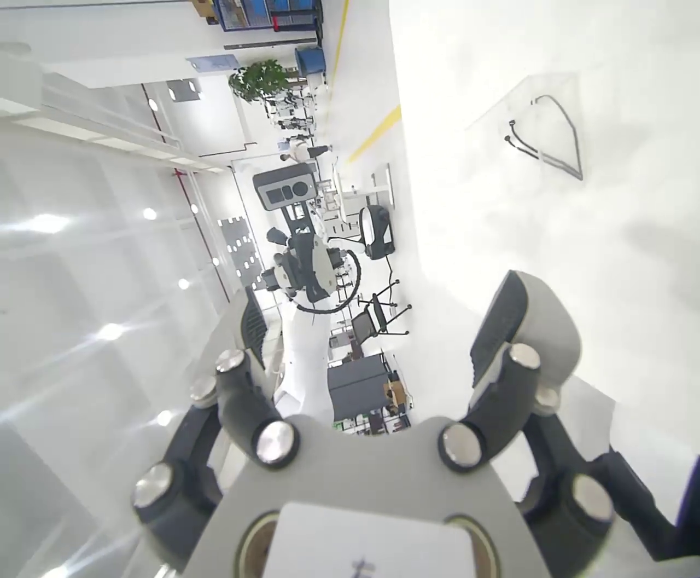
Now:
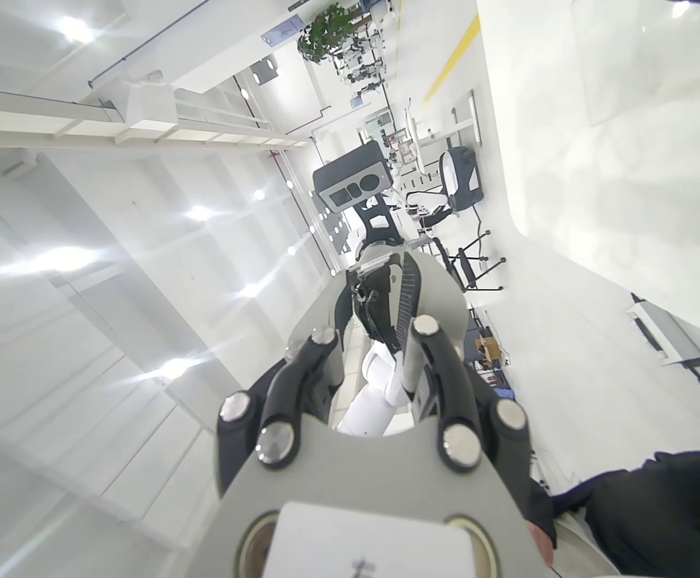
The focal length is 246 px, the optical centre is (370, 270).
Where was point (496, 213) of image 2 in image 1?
[405, 265]
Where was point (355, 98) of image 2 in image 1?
[283, 142]
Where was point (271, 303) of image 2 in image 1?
[139, 349]
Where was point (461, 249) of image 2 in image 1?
[375, 295]
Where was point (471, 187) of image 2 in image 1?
[385, 240]
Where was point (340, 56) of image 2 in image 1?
[272, 103]
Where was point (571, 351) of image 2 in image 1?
[461, 389]
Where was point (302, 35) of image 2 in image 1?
[235, 73]
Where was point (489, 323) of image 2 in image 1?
[396, 367]
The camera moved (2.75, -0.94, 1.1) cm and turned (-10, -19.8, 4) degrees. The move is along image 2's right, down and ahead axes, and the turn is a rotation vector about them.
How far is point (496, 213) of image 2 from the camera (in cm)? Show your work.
Same point in image 1: (405, 265)
Lens distortion: small
Corrected for the turn = (405, 265) rotated by (10, 19.8, -4) degrees = (500, 212)
Shift in x = 500 - 496 = 4 px, too small to triangulate
Depth by eye ≈ 251.0 cm
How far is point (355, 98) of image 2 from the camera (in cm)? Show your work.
Same point in image 1: (283, 142)
Lens distortion: small
Corrected for the turn = (283, 142) rotated by (10, 19.8, -4) degrees = (357, 97)
Shift in x = 357 - 355 = 2 px, too small to triangulate
Depth by eye ≈ 598.7 cm
